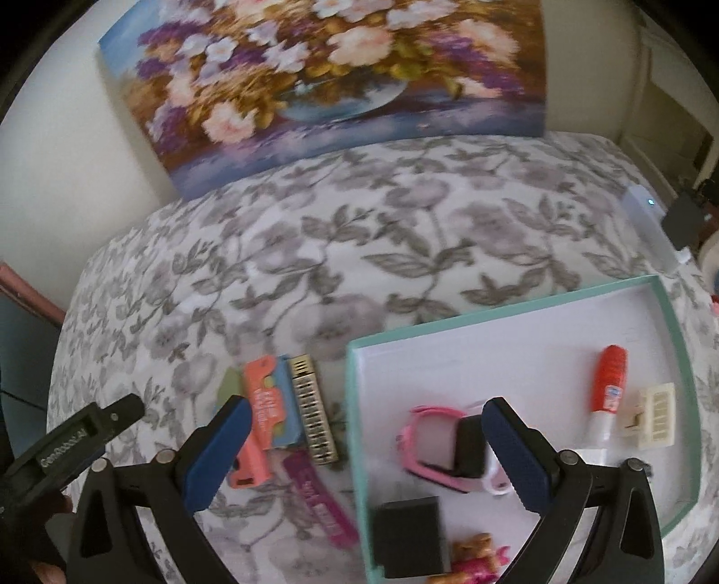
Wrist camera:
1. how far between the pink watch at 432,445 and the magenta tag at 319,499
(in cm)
about 8.7 centimetres
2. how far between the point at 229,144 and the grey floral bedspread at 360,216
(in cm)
about 24.7 centimetres
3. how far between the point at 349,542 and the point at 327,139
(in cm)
about 43.7 centimetres
